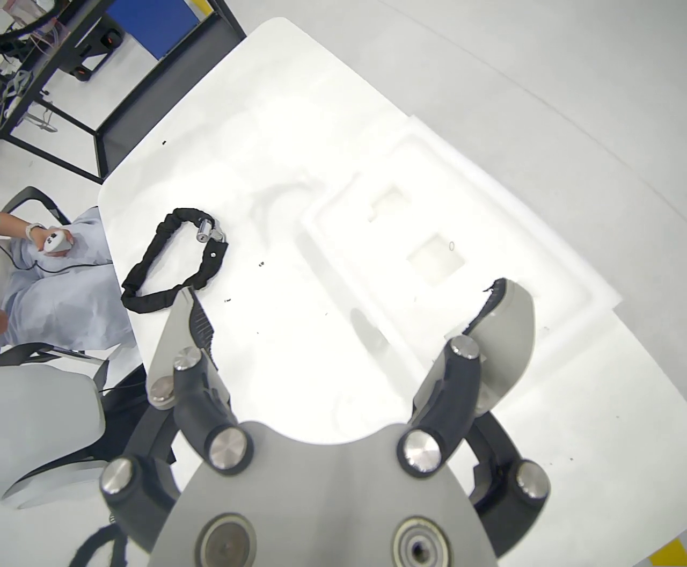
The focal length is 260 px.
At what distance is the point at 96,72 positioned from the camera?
2.107m

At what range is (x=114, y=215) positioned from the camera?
55.7 cm

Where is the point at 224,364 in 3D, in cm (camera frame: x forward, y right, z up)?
(39.3, -17.1, -13.9)

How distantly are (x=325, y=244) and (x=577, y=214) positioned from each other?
2.948ft

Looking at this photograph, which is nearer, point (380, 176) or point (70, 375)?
point (380, 176)

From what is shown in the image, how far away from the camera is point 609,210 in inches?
28.60

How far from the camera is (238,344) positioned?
15.44 inches

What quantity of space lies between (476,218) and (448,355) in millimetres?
252

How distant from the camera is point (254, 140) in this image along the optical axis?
1.500 ft

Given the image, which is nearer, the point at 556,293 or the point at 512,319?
the point at 512,319

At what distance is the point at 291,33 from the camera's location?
1.540ft

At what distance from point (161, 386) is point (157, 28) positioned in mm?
2448

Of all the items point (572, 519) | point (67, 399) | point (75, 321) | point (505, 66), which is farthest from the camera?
point (505, 66)

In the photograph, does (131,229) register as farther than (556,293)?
Yes

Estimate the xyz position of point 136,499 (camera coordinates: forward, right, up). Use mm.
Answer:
(60, -50, -58)

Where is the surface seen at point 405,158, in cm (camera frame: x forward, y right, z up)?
(32.5, 9.1, 14.9)

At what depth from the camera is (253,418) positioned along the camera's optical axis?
0.360 m

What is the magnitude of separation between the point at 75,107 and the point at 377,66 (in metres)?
2.752

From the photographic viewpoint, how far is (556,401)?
252 millimetres

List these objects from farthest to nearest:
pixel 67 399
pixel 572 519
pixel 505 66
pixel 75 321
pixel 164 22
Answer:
pixel 164 22
pixel 505 66
pixel 75 321
pixel 67 399
pixel 572 519

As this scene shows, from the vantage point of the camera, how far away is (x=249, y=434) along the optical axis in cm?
6.1

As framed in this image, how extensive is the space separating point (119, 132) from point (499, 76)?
1567 millimetres

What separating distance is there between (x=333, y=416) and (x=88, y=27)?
1.141 m
